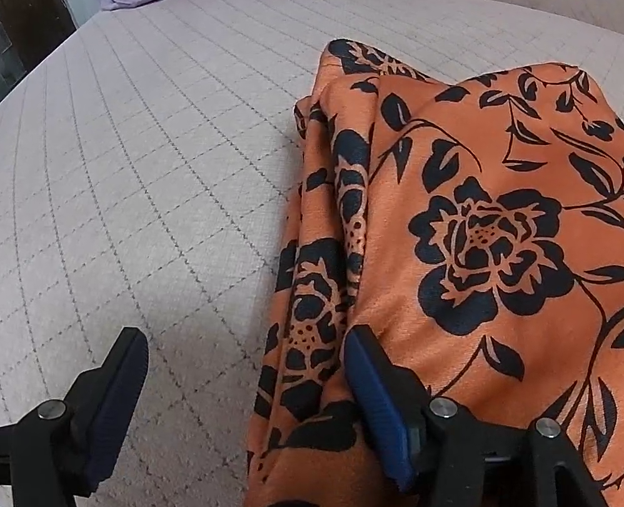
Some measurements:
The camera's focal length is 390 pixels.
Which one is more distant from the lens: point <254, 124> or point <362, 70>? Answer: point <254, 124>
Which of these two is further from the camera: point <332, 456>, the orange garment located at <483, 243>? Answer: the orange garment located at <483, 243>
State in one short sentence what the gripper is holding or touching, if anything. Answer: One gripper finger is touching the folded orange floral fabric.
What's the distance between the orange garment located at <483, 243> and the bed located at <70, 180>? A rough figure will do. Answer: ~277 mm
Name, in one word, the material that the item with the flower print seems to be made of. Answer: Fabric
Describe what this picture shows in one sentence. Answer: A black gripper with blue-lined fingers reaches toward a folded orange cloth with a black floral print, lying on a light grey quilted surface.
